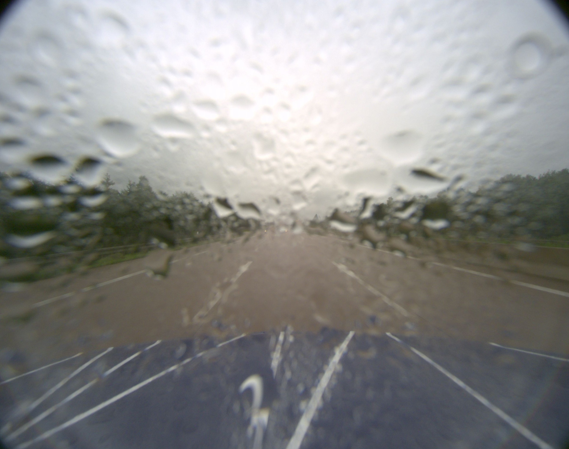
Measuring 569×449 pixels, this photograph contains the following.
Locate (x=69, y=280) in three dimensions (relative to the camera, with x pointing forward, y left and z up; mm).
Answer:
(7353, 7801, -2026)

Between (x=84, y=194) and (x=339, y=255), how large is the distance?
32847 millimetres

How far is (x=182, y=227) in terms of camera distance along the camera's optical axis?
4352 cm

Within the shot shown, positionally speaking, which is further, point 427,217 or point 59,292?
point 427,217

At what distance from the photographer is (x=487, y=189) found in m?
61.0

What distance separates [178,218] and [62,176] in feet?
65.9

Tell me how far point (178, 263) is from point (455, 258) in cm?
1232

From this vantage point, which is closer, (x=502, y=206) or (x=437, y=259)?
(x=437, y=259)

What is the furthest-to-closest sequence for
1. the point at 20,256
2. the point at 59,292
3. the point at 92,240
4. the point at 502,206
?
1. the point at 502,206
2. the point at 92,240
3. the point at 20,256
4. the point at 59,292

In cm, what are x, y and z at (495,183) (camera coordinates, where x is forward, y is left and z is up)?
(5716, -5764, 1129)

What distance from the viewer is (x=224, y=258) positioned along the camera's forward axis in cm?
1111

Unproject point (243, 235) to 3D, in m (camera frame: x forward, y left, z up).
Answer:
(42.19, 8.52, -2.19)

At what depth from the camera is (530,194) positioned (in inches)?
1800

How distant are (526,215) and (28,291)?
71.3 m

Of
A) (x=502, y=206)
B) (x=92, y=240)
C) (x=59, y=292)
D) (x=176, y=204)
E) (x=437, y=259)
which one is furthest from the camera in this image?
(x=502, y=206)

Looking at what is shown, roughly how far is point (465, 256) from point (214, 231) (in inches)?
2428

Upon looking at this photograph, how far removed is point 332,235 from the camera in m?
28.3

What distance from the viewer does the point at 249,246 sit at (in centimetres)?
1768

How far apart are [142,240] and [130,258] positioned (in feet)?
84.8

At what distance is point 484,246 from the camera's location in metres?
7.21

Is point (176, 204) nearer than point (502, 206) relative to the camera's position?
Yes

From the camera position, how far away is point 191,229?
43.5 metres

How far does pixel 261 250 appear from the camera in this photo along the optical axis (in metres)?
14.6
